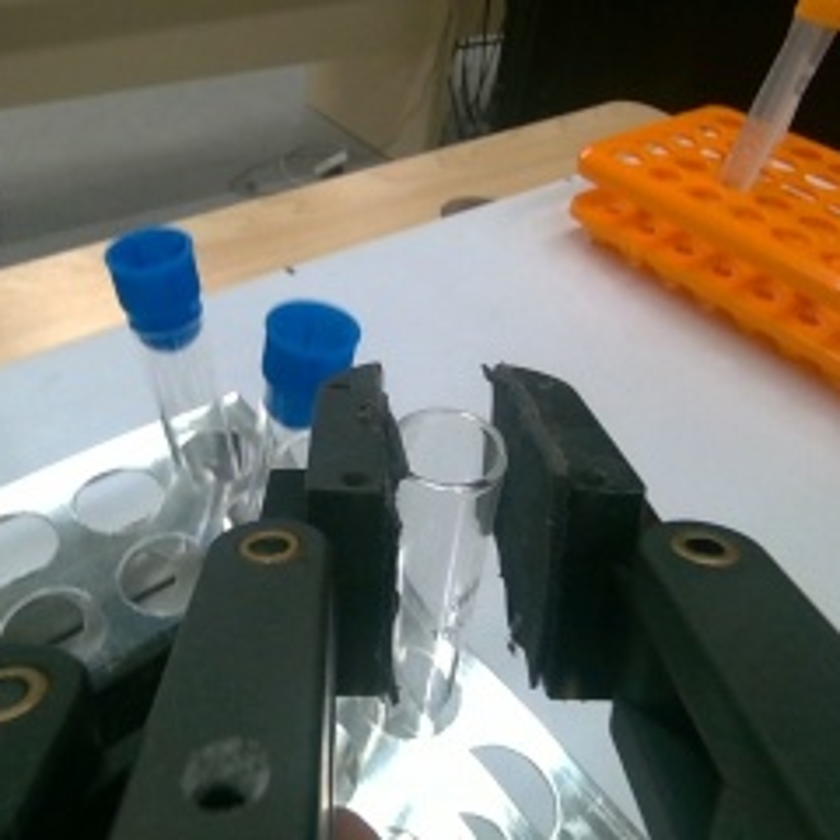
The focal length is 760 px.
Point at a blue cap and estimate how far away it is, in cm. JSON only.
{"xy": [313, 327], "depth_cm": 12.2}
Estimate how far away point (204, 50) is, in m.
1.454
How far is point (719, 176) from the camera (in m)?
0.358
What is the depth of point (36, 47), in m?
1.293
